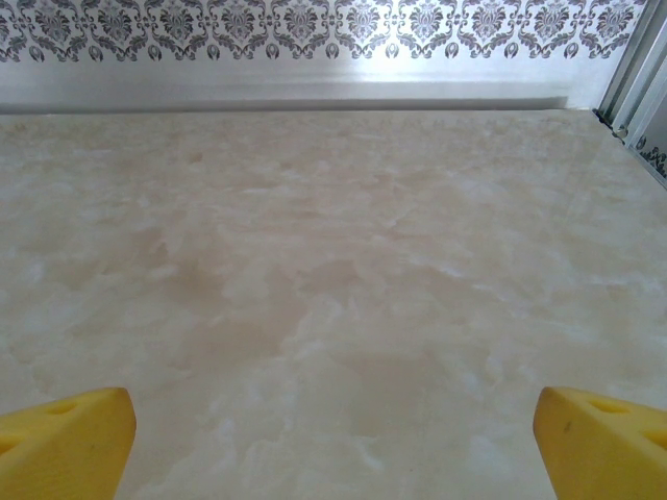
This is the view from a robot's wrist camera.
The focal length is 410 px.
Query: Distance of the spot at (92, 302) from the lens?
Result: 0.235 m from the camera.
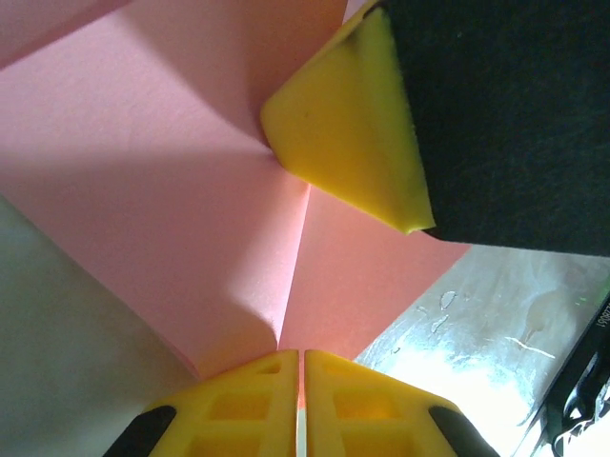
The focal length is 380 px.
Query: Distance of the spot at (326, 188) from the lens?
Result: 0.073 m from the camera.
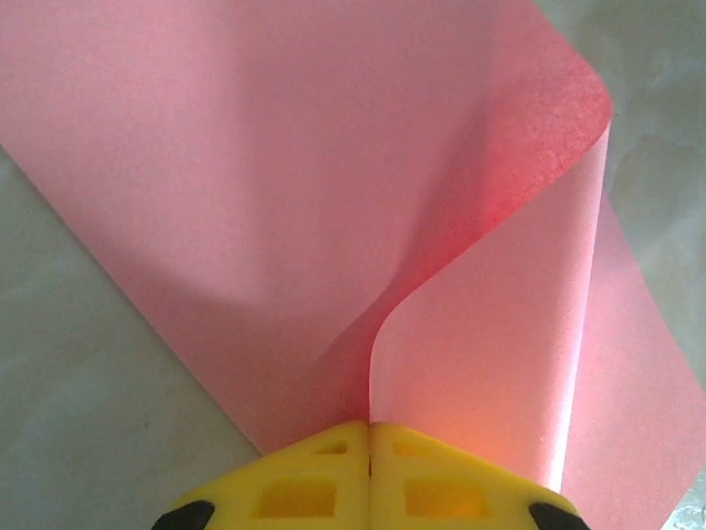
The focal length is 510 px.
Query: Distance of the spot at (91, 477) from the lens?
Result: 0.076 m from the camera.
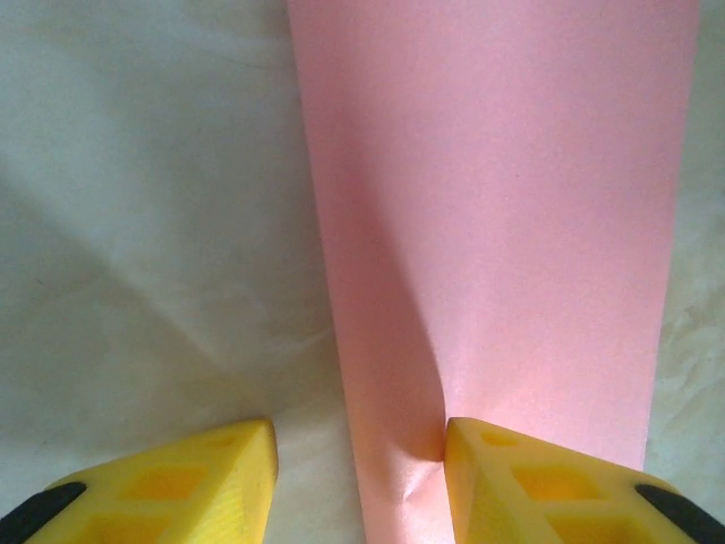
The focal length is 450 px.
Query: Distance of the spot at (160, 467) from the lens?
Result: 0.071 m from the camera.
